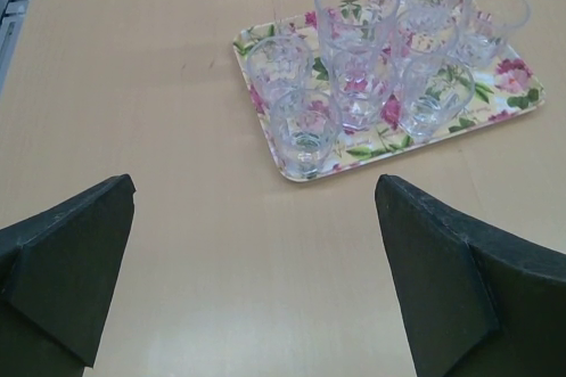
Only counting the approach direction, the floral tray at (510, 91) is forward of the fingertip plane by 256 millimeters.
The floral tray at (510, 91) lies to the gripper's right.
